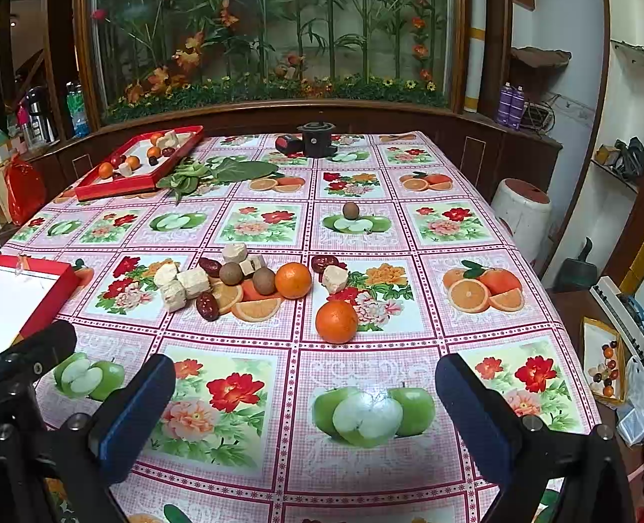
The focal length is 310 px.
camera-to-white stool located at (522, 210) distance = 0.98 m
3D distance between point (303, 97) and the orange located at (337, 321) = 1.19 m
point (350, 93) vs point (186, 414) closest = point (186, 414)
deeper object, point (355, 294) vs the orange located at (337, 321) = point (355, 294)
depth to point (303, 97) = 1.15 m
